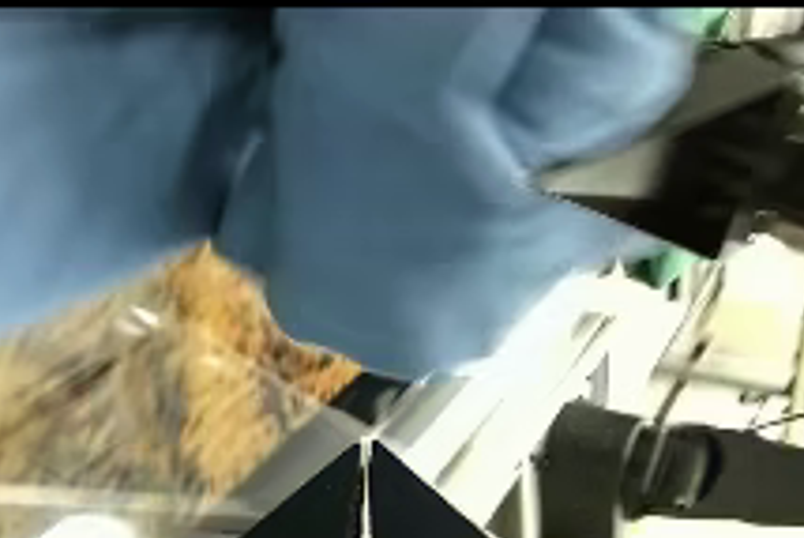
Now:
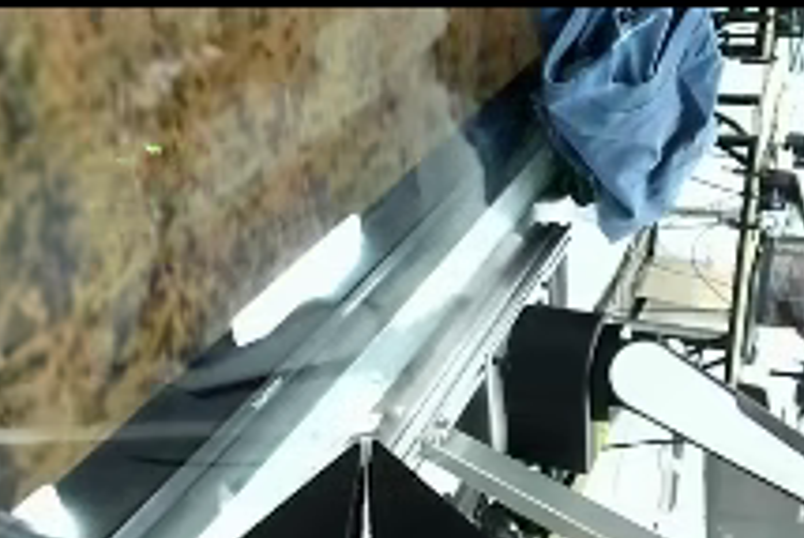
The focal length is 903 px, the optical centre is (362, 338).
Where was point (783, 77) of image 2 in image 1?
out of view
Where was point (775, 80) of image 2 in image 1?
out of view
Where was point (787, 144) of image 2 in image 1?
out of view
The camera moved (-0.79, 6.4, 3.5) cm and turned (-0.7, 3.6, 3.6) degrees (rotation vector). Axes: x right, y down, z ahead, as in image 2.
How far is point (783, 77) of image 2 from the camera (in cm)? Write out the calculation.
Match in image 1: out of view, so can't triangulate
Depth by eye ≈ 260.2 cm
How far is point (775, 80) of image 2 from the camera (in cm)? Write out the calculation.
Match in image 1: out of view, so can't triangulate
Depth by eye ≈ 253.7 cm
